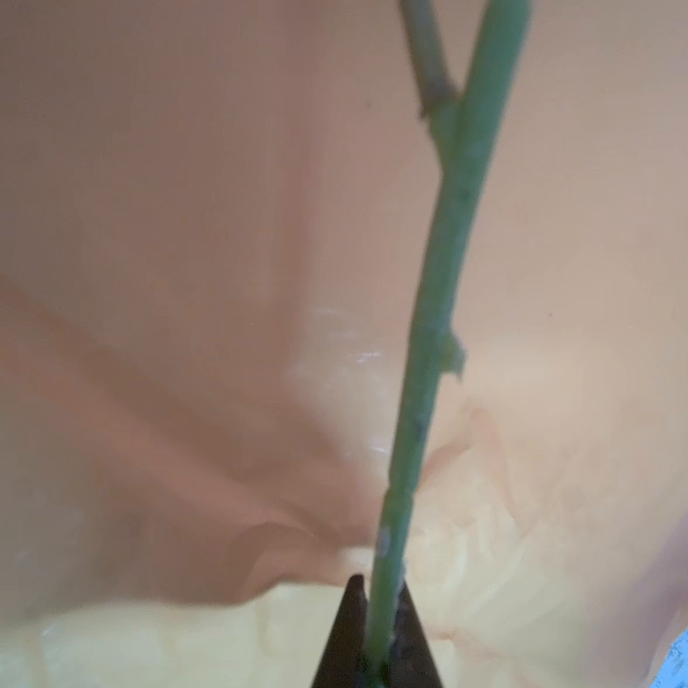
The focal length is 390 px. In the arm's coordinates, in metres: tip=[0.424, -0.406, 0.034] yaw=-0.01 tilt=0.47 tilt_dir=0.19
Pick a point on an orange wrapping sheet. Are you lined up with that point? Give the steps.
Orange wrapping sheet: at (133, 192)
Going straight down, the gripper lands at: (349, 551)
Error right in the image ≈ -0.035 m
Error up in the image ≈ 0.084 m
Image right, in the arm's axes = (cos(yaw), sin(yaw)) = (cos(-0.01), sin(-0.01)) = (1.000, -0.010)
Image up, in the arm's axes = (-sin(yaw), cos(yaw)) = (0.010, 1.000)
Move = error right * image right + error up * image up = -0.035 * (1.000, -0.010) + 0.084 * (0.010, 1.000) = (-0.034, 0.084) m
Target = tip + move = (0.424, -0.406) + (-0.034, 0.084) = (0.390, -0.322) m
Length of the move = sqrt((-0.034)^2 + 0.084^2) = 0.091 m
Lined up (within 0.02 m)? 0.091 >= 0.02, so no
